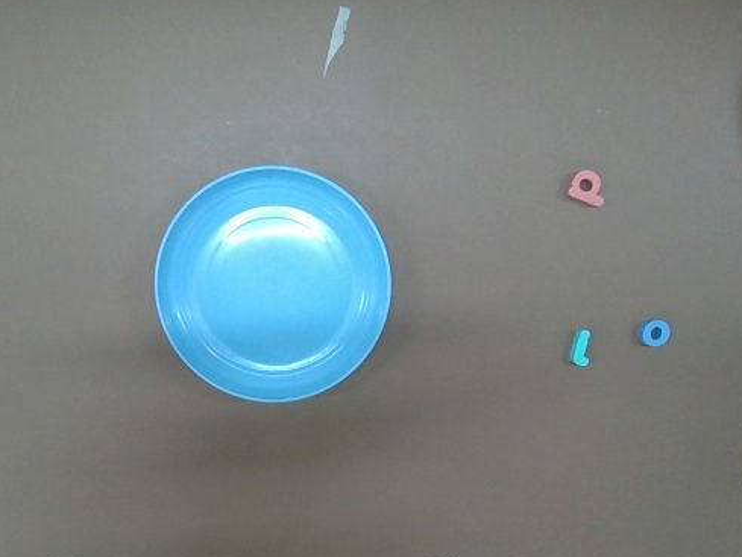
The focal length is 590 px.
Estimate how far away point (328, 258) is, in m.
0.506
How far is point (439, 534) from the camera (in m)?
0.564
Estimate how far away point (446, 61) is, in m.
0.481
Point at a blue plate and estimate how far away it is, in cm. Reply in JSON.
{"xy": [272, 283], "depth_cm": 51.1}
